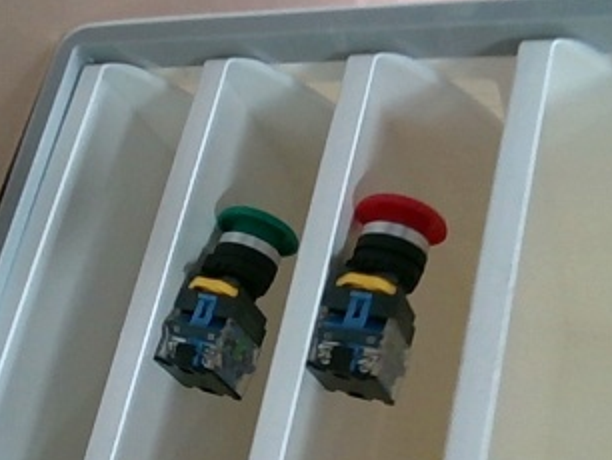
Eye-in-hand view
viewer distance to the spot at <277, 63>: 33.9 cm
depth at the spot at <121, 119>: 37.0 cm
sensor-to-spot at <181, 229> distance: 31.7 cm
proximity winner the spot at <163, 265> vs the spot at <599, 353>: the spot at <163, 265>
